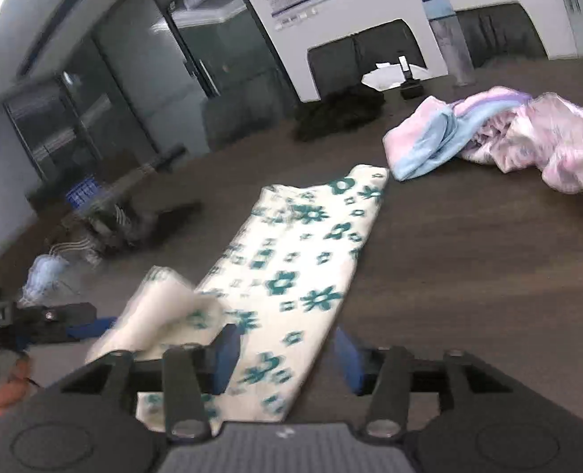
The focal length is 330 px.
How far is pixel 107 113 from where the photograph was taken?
3.669 m

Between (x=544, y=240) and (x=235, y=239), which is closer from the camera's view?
(x=544, y=240)

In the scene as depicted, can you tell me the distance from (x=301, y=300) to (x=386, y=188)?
19.0cm

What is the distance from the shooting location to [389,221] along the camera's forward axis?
0.328 metres

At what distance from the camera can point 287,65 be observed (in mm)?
2784

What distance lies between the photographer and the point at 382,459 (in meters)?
0.045

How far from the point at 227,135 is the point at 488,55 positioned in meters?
1.352

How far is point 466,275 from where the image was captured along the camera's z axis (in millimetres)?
225

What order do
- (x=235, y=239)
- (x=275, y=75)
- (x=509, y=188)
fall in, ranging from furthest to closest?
(x=275, y=75) > (x=235, y=239) > (x=509, y=188)

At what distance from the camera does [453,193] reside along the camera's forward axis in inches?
12.54

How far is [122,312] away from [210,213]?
250mm

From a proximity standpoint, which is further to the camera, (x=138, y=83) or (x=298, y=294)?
(x=138, y=83)

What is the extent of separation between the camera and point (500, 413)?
2.01 inches

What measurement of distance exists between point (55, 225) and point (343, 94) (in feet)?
6.742

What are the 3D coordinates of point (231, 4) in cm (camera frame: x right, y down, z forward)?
(-55.8, -221.1, 254.3)

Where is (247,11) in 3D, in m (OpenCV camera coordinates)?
(-0.398, -2.111, 2.554)

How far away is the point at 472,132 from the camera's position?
1.077 feet

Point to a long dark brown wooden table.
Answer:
(486, 269)
